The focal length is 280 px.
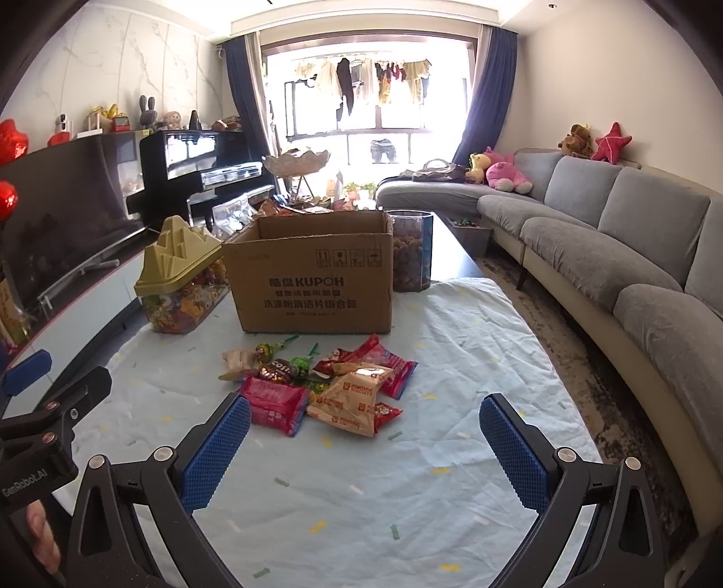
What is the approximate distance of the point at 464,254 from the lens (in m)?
0.693

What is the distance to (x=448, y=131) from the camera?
10.408ft

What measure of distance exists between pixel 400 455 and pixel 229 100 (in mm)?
3459

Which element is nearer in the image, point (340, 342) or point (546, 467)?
point (546, 467)

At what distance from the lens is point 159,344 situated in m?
0.386

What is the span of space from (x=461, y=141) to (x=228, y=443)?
2979mm

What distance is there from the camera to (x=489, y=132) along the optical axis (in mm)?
2203

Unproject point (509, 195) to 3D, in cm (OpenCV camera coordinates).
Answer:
(108.4, -87.1, 176.7)

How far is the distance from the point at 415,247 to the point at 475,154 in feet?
8.133

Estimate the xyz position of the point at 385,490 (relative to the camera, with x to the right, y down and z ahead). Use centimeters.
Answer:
(1.8, 15.4, 20.5)

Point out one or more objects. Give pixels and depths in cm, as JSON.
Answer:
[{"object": "desk", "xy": [475, 362], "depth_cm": 34.2}, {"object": "cardboard box", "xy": [312, 281], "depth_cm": 35.8}]

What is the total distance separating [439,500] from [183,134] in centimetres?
234.8

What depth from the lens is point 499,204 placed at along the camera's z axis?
1457mm

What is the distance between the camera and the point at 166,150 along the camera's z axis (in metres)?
1.262

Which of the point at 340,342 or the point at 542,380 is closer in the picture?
the point at 542,380

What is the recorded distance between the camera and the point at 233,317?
1.499 feet

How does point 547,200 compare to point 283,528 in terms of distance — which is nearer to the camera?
point 283,528

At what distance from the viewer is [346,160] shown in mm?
3887
